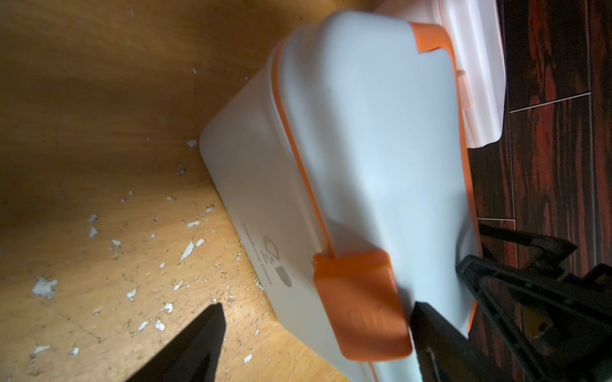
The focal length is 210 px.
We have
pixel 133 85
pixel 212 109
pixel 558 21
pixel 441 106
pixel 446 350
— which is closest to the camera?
pixel 446 350

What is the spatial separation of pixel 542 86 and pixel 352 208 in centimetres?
60.7

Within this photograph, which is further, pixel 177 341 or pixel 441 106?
pixel 441 106

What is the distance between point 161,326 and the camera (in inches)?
6.22

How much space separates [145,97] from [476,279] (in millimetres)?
258

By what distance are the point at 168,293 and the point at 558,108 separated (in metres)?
0.686

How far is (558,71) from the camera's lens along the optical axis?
0.417m

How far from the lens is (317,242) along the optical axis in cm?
10.1

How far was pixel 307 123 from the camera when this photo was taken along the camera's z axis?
7.8 cm

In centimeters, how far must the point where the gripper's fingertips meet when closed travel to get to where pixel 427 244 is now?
6.5

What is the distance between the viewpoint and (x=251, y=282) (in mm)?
206

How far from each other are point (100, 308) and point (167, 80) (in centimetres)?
15.5

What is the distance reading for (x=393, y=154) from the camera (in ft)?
0.292

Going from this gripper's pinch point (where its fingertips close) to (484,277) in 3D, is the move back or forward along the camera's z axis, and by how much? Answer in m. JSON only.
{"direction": "forward", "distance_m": 0.044}

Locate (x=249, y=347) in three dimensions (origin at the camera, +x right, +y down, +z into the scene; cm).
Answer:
(-6.1, 13.7, 20.4)

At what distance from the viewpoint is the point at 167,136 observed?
164mm

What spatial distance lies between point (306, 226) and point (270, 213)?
0.110ft

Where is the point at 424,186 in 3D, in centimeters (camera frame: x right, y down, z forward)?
(5.5, -0.3, 10.7)

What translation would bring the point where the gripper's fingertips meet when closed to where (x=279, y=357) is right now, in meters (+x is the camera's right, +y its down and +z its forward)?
(-0.036, 0.113, 0.131)

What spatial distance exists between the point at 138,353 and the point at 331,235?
0.166 meters

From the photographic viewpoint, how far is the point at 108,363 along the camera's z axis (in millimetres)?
139

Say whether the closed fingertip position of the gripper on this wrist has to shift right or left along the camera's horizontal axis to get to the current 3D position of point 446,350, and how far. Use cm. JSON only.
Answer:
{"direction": "right", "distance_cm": 4.0}

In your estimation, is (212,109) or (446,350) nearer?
(446,350)

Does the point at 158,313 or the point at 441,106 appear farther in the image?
the point at 158,313

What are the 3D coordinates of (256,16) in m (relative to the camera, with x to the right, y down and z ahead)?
(-0.058, -0.170, 0.219)

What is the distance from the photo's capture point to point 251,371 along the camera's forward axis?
8.07 inches

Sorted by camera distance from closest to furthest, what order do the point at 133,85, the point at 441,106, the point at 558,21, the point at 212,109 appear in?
1. the point at 441,106
2. the point at 133,85
3. the point at 212,109
4. the point at 558,21
